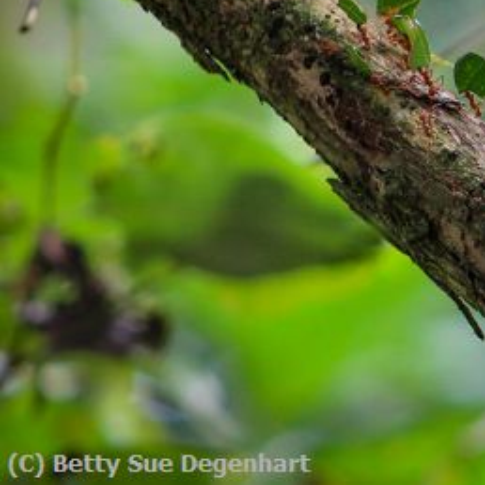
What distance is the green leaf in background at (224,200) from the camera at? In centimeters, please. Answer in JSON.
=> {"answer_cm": 63.0}
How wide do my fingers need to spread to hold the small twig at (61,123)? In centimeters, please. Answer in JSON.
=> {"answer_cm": 0.5}
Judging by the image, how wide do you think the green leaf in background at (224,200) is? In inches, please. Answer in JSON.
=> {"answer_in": 2.0}
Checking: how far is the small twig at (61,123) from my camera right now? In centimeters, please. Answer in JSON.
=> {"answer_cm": 62.8}
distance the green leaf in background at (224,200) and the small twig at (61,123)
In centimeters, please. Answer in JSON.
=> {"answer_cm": 6.1}
